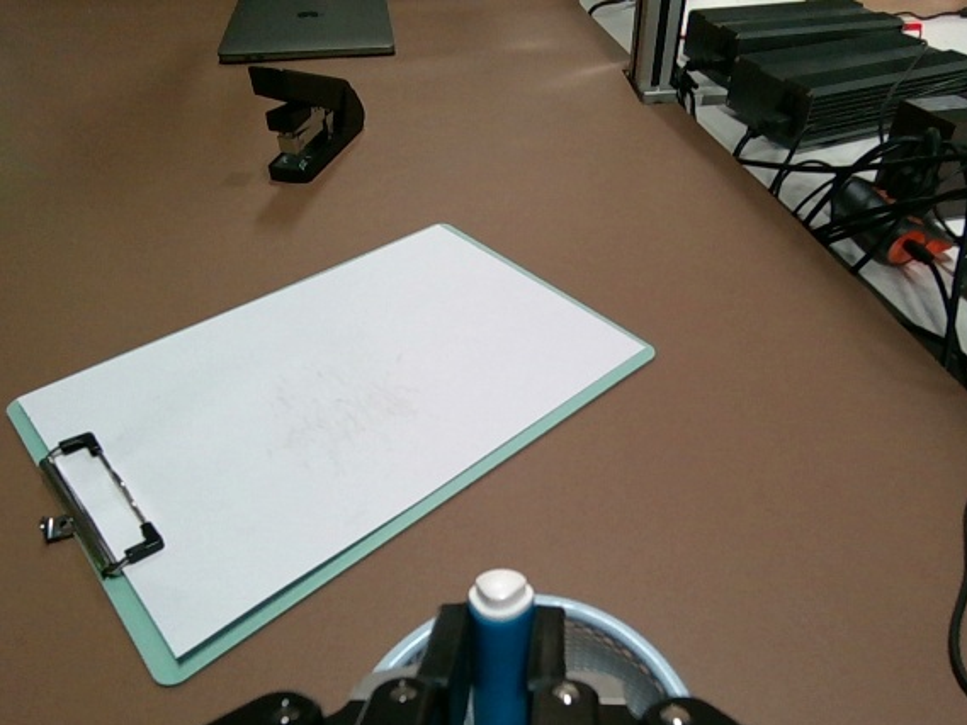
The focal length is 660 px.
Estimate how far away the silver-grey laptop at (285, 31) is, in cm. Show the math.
Actual size ≈ 21.5 cm
Endpoints: (225, 31), (391, 31)
Apparent size = 391 − 225 = 166 px
Depth = focal length × actual size ÷ apparent size = 660 × 21.5 ÷ 166 = 85.5 cm
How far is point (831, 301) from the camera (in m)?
0.460
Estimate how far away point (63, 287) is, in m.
0.450
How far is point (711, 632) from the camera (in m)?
0.280
